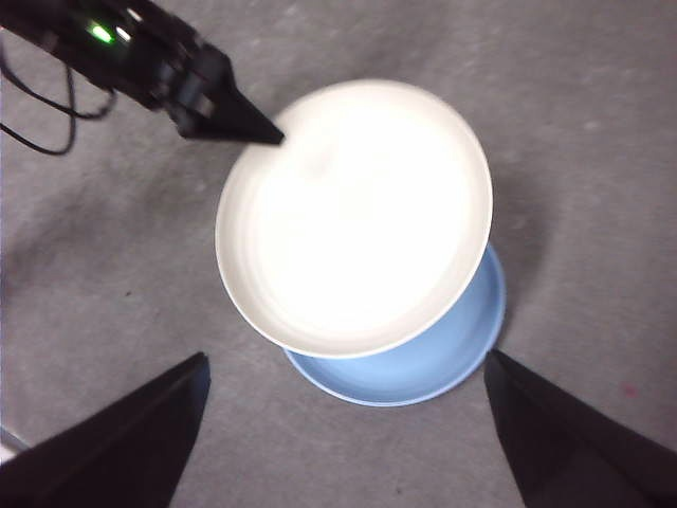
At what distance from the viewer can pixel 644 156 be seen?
0.461 m

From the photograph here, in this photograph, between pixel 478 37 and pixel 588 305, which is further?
pixel 478 37

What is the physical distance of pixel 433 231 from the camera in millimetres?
338

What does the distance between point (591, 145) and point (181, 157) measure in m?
0.439

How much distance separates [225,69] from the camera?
0.320 m

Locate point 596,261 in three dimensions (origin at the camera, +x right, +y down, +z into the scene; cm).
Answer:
(21.8, 0.8, 41.9)

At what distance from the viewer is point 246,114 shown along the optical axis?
340 mm

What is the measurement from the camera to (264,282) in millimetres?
352

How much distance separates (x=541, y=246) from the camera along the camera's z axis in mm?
434

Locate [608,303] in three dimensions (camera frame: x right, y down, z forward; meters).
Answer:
(0.219, 0.042, 0.401)

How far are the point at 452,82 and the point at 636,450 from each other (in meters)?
0.524

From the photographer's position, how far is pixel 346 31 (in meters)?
0.611

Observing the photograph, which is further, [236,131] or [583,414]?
[236,131]

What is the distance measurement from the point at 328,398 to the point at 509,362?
306mm

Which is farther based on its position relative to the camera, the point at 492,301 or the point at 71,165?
the point at 71,165

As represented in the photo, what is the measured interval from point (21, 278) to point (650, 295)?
60.1 centimetres

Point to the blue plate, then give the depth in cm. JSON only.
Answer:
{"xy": [423, 361], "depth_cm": 39.5}

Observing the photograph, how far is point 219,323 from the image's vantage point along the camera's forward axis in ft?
1.459
